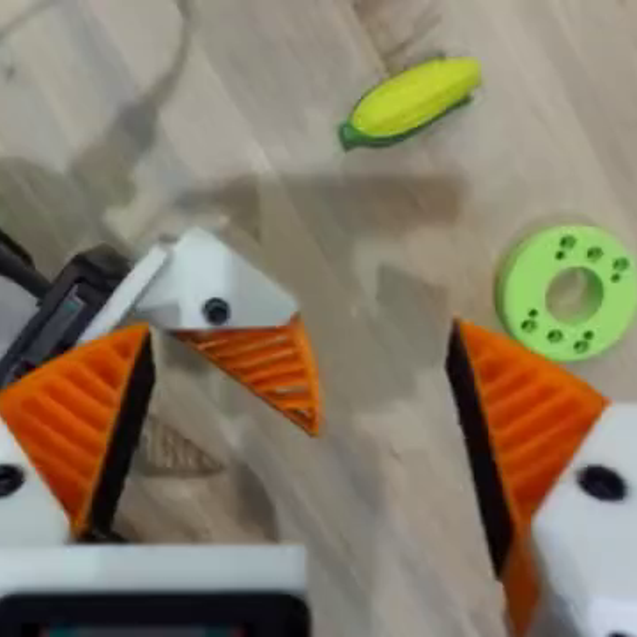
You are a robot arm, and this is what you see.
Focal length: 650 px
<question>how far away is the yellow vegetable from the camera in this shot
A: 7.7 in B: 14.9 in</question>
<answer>B</answer>
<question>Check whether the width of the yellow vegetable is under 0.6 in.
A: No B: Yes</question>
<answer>A</answer>
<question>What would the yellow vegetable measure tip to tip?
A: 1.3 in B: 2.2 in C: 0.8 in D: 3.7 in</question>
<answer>D</answer>
